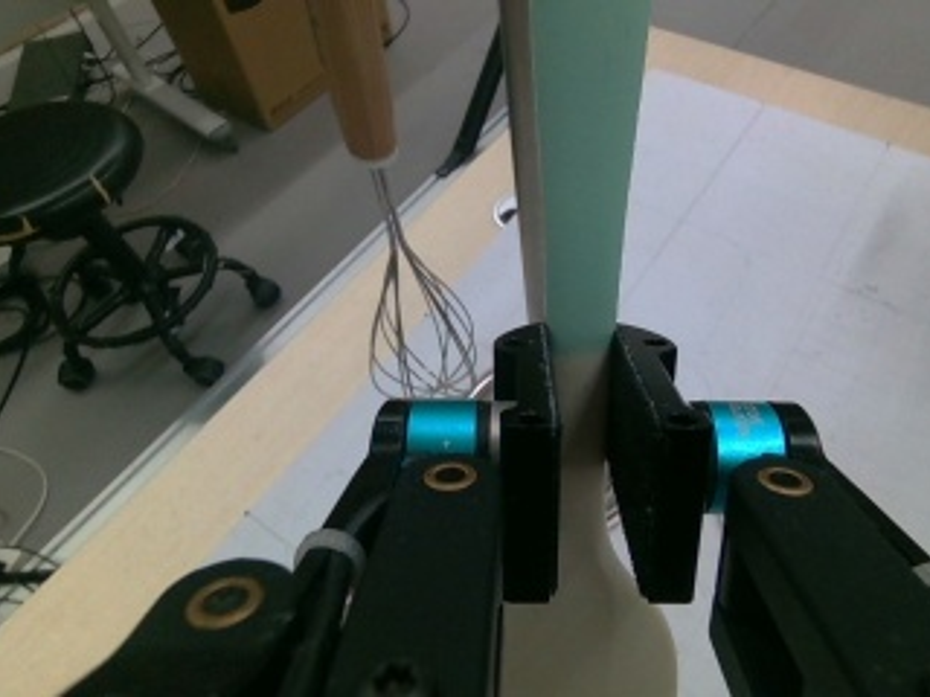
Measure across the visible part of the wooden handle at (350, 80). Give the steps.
Physical size ≈ 1.6 cm
Opposite edges: (330, 86), (384, 73)
Apparent size = √((384 - 330)² + (86 - 73)²) = 56 px
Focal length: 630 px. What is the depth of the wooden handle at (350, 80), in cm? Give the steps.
Distance from the camera = focal length · physical size / apparent size = 630 · 1.6 / 56 = 18.0 cm
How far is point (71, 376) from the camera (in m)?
1.19
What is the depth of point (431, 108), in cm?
168.6
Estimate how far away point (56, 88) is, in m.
1.71
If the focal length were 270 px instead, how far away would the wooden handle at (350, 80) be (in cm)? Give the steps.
Distance from the camera = focal length · physical size / apparent size = 270 · 1.6 / 56 = 7.7 cm
